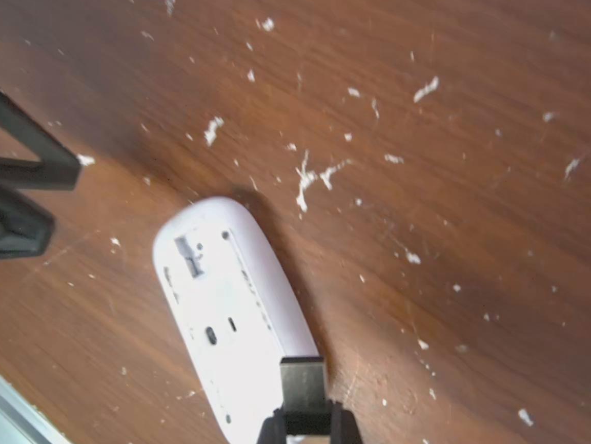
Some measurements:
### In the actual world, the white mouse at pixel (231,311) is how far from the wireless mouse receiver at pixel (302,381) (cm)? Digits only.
6.2

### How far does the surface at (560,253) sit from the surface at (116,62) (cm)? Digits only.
24.3

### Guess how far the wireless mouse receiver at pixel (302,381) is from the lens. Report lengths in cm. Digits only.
9.4

